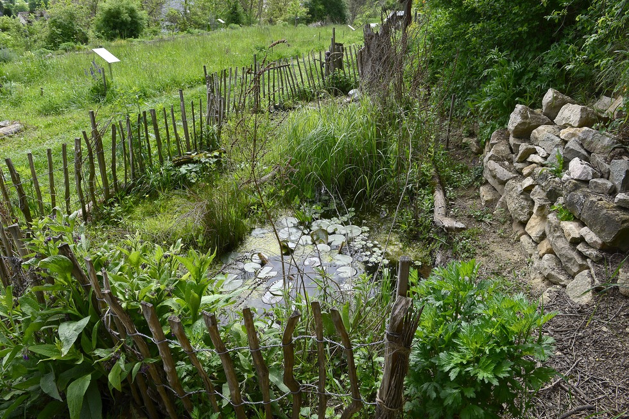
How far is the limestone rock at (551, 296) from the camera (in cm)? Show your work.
Endpoints: (556, 285), (542, 305)
Real size ≈ 16.2 cm
Size in pixels = √((556 − 542)² + (305 − 285)²) = 24 px
Focal length ≈ 400 px
Depth = focal length × real size / size in pixels = 400 × 16.2 / 24 = 270.0 cm
